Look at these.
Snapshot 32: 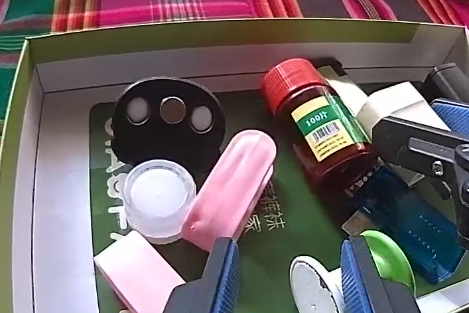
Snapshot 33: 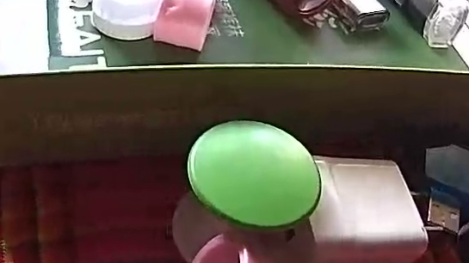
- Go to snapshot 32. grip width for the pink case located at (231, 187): 1.9 cm.
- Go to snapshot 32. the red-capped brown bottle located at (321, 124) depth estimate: 16.1 cm.
